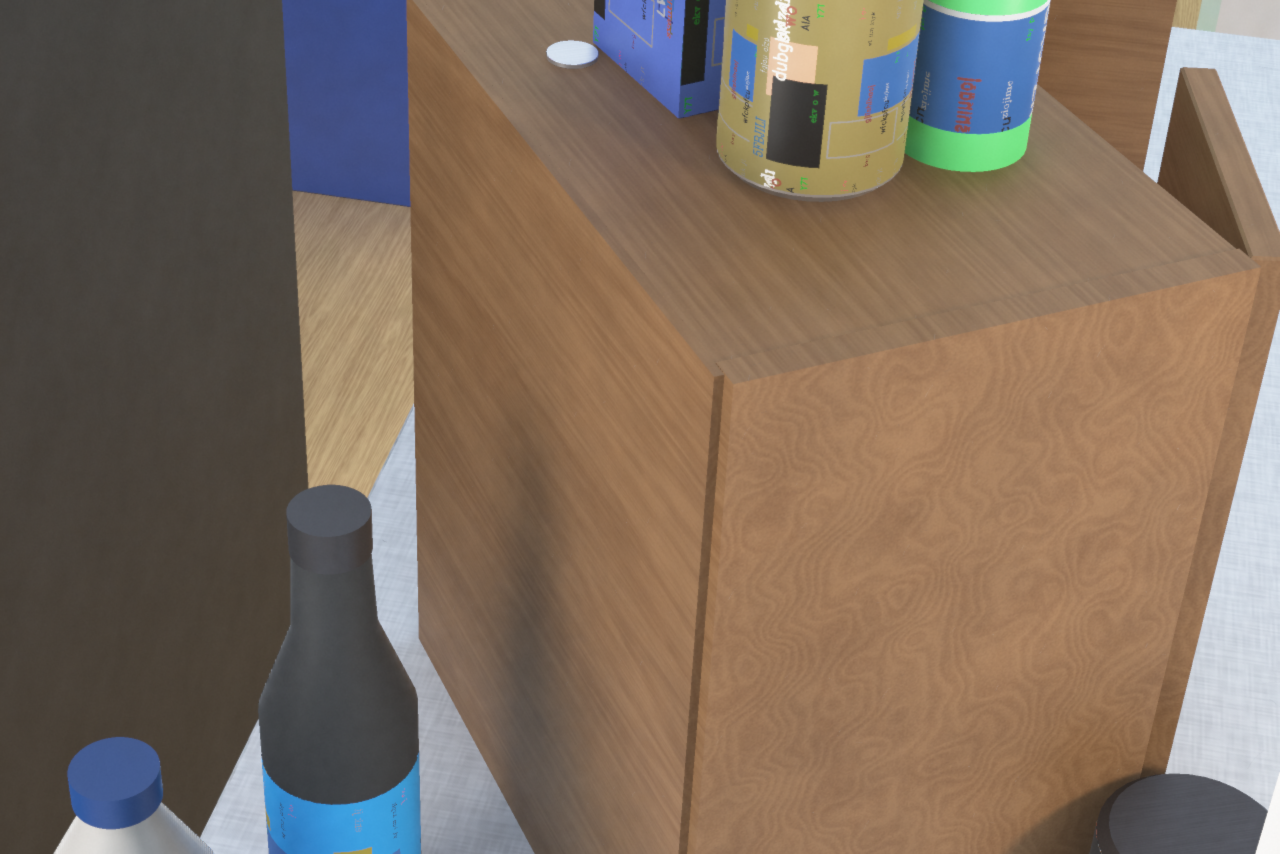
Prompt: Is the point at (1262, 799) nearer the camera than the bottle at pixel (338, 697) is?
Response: no

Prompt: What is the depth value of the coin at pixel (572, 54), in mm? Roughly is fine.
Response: 859 millimetres

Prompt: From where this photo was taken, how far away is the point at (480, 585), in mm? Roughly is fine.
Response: 980 millimetres

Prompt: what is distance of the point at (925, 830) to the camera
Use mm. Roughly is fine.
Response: 858 millimetres

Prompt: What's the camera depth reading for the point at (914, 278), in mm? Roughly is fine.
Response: 744 millimetres

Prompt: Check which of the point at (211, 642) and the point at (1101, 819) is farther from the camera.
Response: the point at (211, 642)

